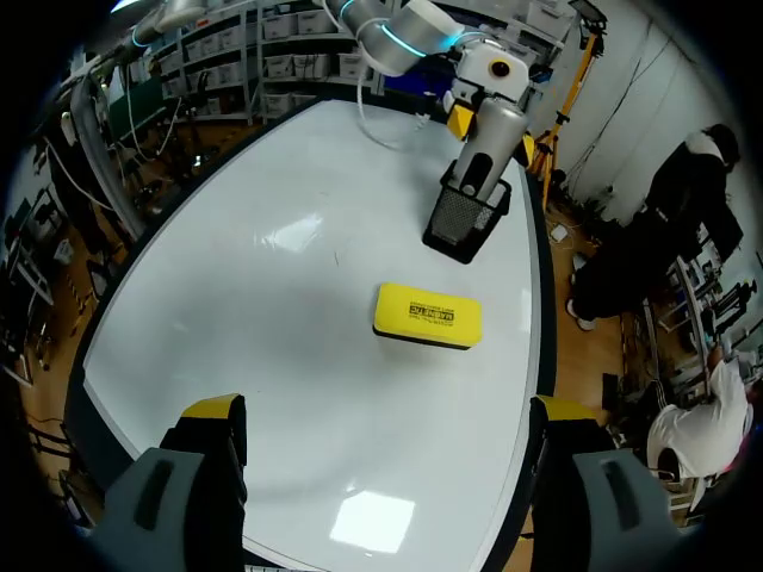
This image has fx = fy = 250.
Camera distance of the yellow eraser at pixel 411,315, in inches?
Around 9in.
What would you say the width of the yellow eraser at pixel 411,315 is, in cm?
Around 5cm.
